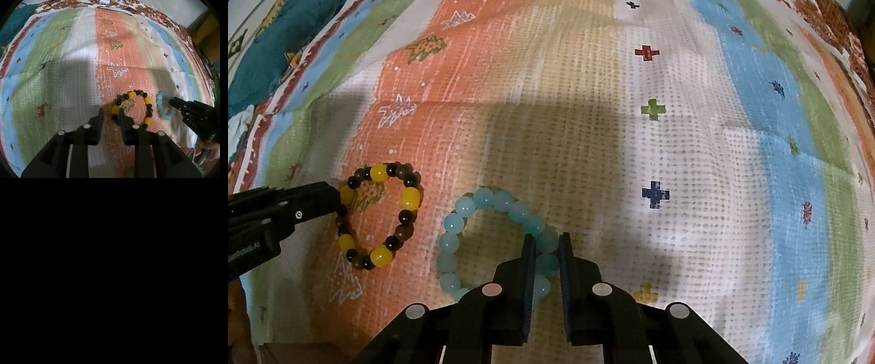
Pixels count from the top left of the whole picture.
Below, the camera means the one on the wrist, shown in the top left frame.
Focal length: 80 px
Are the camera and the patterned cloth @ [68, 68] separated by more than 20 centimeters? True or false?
false
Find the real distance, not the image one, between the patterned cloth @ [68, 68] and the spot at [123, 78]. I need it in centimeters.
10.3
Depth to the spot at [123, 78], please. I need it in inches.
6.2
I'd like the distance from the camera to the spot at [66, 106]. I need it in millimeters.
116
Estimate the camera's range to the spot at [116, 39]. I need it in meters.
0.186
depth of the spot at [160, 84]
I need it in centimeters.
18.0
